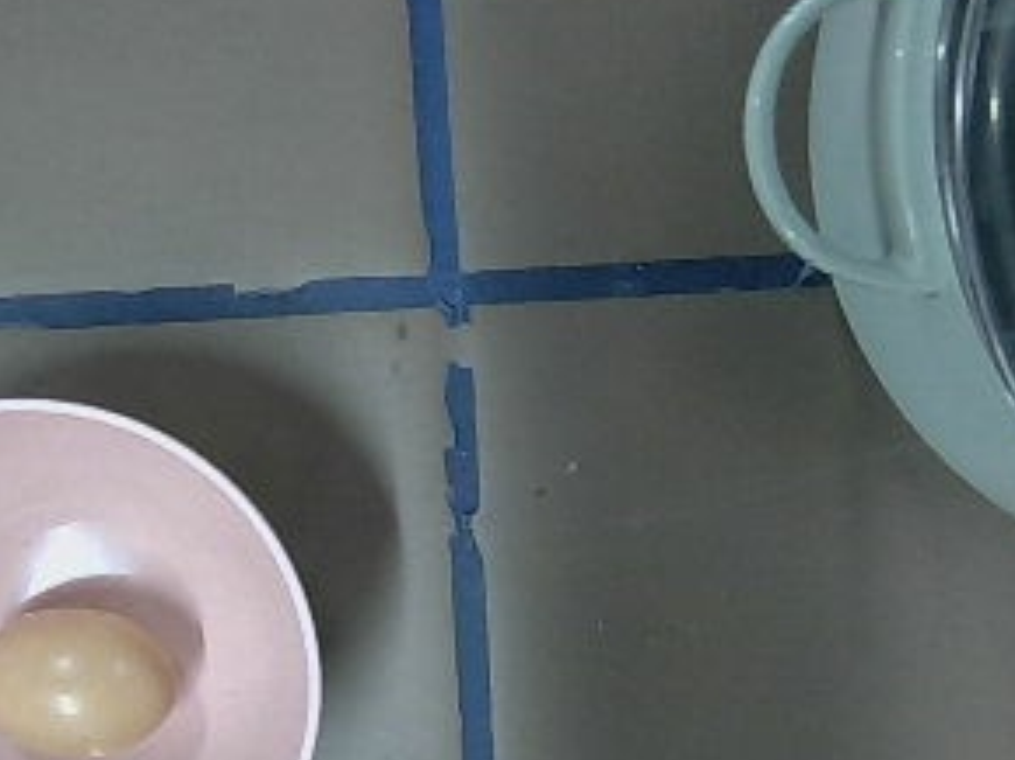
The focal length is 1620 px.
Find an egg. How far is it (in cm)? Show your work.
Position in the image: (71, 681)
Edges: (73, 611), (73, 754)
Size in the image = 754 - 611 = 143 px
True size: about 4.1 cm
Depth = focal length * true size / size in the image = 1620 * 4.1 / 143 = 46.4 cm
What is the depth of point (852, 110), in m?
0.371
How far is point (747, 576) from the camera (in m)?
0.481
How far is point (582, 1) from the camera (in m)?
0.460
